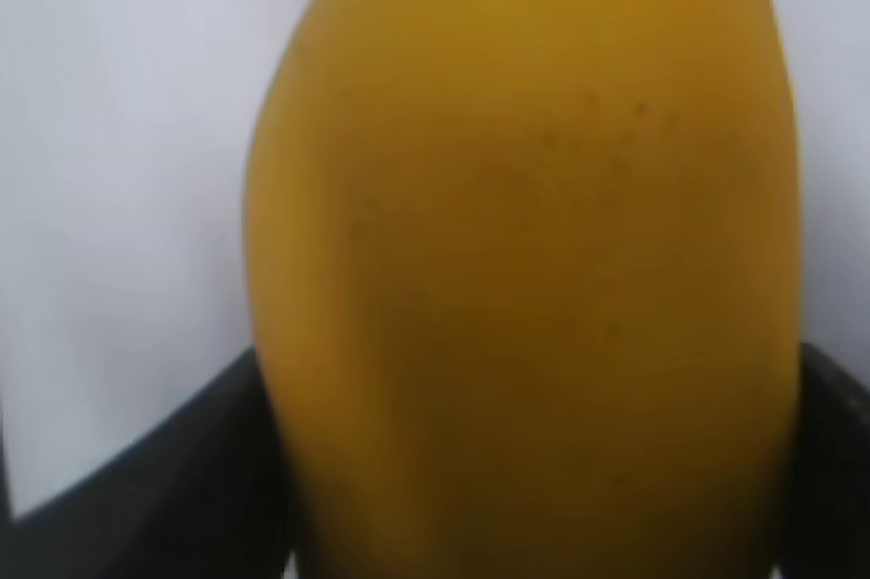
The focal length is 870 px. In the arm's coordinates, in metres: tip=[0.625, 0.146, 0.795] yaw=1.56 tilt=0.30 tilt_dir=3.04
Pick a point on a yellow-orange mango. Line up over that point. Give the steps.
Yellow-orange mango: at (531, 220)
Where the gripper would land: (537, 408)
Error right in the image ≈ -0.002 m
Error up in the image ≈ 0.030 m
Image right, in the arm's axes = (cos(yaw), sin(yaw)) = (cos(1.56), sin(1.56)) = (0.011, 1.000)
Image up, in the arm's axes = (-sin(yaw), cos(yaw)) = (-1.000, 0.011)
Move = error right × image right + error up × image up = -0.002 × (0.011, 1.000) + 0.030 × (-1.000, 0.011) = (-0.030, -0.002) m
Target = tip + move = (0.625, 0.146) + (-0.030, -0.002) = (0.595, 0.144) m
Length of the move = √((-0.030)² + (-0.002)²) = 0.030 m
Lined up before the move (within 0.02 m)? 0.030 ≥ 0.02, so no
